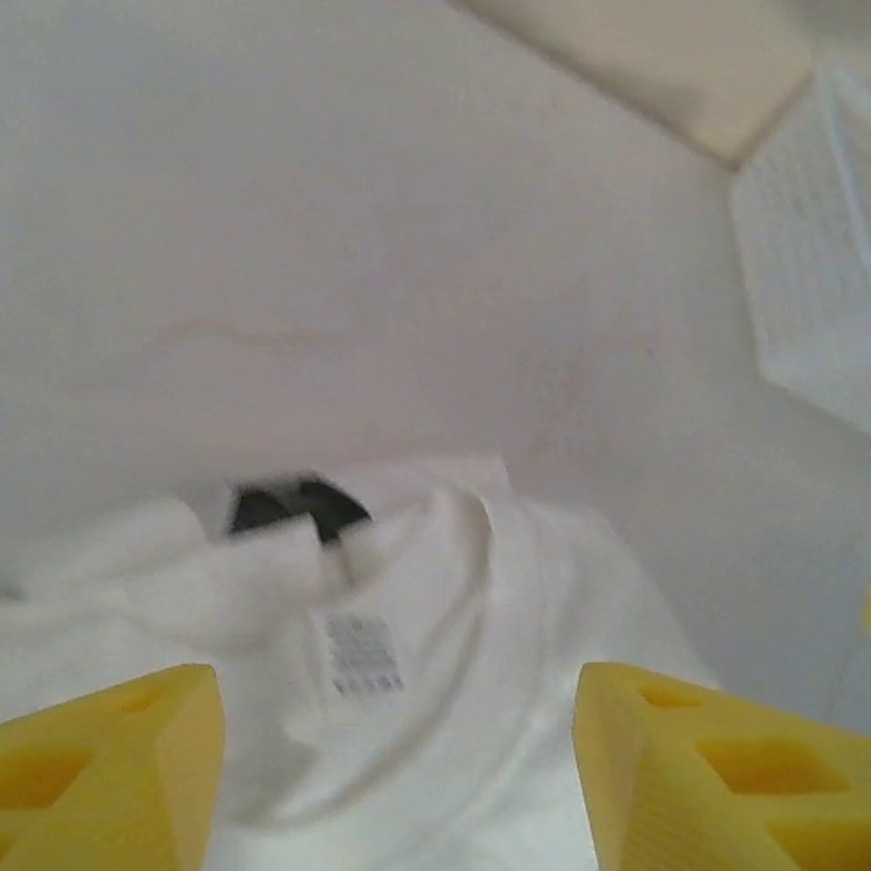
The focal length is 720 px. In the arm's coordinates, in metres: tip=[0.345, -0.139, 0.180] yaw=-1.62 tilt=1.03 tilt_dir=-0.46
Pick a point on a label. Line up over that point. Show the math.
Label: pixel (360, 655)
Spot straight below the gripper: (109, 746)
Gap right in the image ≈ 0.052 m
Gap up in the image ≈ 0.023 m
Image right, in the arm's axes = (cos(yaw), sin(yaw)) = (cos(-1.62), sin(-1.62)) = (-0.049, -0.999)
Image up, in the arm's axes = (-sin(yaw), cos(yaw)) = (0.999, -0.049)
Move = gap right × image right + gap up × image up = 0.052 × (-0.049, -0.999) + 0.023 × (0.999, -0.049) = (0.020, -0.053) m
Target = tip + move = (0.345, -0.139) + (0.020, -0.053) = (0.365, -0.192) m
Distance to move = √(0.020² + (-0.053)²) = 0.057 m
Already lined up (within 0.02 m)? 0.057 ≥ 0.02, so no
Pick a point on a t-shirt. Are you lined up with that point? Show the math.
T-shirt: pixel (532, 608)
Spot straight below the gripper: (109, 746)
Gap right in the image ≈ 0.118 m
Gap up in the image ≈ 0.044 m
Image right, in the arm's axes = (cos(yaw), sin(yaw)) = (cos(-1.62), sin(-1.62)) = (-0.049, -0.999)
Image up, in the arm's axes = (-sin(yaw), cos(yaw)) = (0.999, -0.049)
Move = gap right × image right + gap up × image up = 0.118 × (-0.049, -0.999) + 0.044 × (0.999, -0.049) = (0.038, -0.120) m
Target = tip + move = (0.345, -0.139) + (0.038, -0.120) = (0.383, -0.259) m
Distance to move = √(0.038² + (-0.120)²) = 0.126 m
Lined up (within 0.02 m)? 0.126 ≥ 0.02, so no
